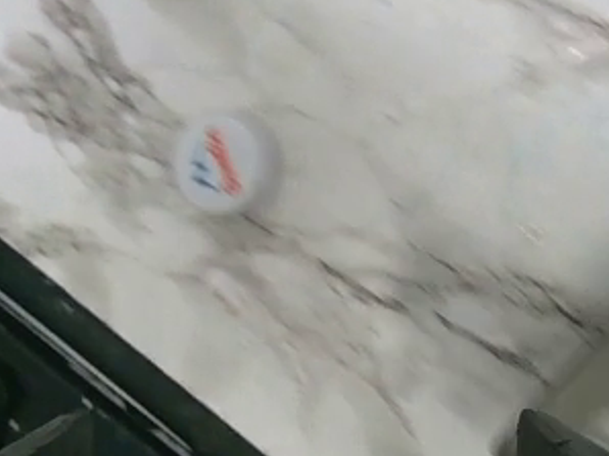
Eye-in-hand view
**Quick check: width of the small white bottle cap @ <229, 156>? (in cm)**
3.4 centimetres.

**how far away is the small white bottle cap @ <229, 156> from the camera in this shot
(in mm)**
250 millimetres.

